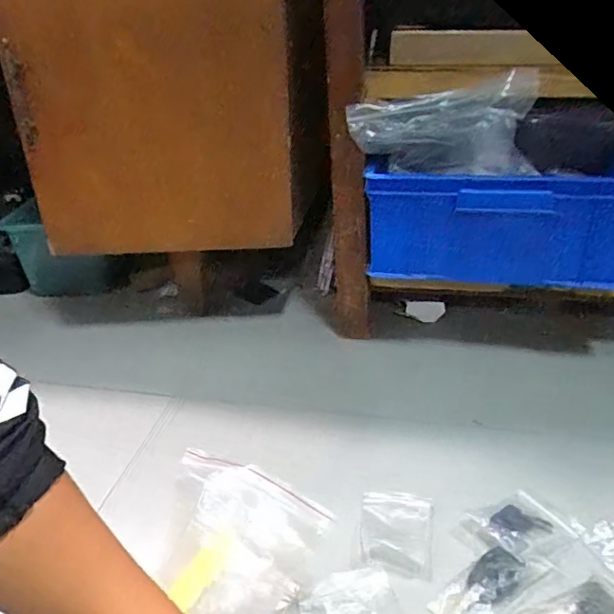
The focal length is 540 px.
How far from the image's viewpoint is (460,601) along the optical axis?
46.1cm

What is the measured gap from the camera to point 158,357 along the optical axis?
0.879 m

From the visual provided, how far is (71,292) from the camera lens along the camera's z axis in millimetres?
1006

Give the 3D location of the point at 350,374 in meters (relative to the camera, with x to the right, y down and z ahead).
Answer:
(0.065, 0.103, 0.820)

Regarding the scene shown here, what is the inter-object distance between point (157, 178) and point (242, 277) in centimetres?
29.3

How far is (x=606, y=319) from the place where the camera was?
81.7 cm

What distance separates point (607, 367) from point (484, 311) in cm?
19.1

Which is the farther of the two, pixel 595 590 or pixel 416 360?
pixel 416 360

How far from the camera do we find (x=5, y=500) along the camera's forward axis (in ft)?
0.787

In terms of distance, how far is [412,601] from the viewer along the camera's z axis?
0.469m

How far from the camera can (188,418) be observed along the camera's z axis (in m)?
0.691

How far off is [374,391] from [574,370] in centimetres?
28.1

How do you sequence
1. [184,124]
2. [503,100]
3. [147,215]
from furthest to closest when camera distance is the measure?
[147,215]
[184,124]
[503,100]

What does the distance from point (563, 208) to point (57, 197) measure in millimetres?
685

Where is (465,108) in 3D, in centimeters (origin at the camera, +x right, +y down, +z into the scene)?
(18.9, -23.7, 64.5)

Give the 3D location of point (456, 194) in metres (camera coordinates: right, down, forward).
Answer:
(0.188, -0.141, 0.681)

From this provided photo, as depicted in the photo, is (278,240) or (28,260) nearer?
(278,240)

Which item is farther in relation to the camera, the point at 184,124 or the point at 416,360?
the point at 416,360

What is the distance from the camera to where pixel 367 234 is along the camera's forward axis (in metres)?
0.774

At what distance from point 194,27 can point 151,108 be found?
7.54 inches

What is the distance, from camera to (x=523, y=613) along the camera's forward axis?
445 mm

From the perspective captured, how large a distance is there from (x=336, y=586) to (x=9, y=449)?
12.80 inches

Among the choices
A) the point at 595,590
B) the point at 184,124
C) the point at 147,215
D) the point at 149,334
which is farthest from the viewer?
the point at 149,334
